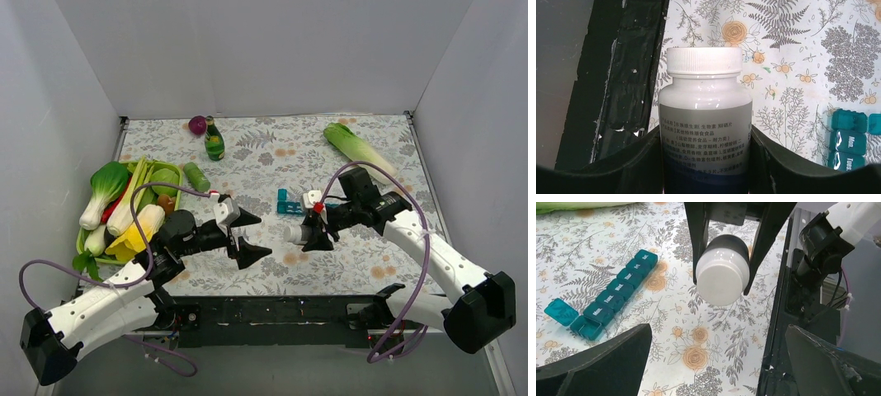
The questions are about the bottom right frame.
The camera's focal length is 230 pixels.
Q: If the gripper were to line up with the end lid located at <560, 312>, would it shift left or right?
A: Left.
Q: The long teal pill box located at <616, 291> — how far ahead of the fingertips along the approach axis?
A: Around 184 millimeters.
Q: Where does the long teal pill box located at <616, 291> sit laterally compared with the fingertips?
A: Left 179 millimeters.
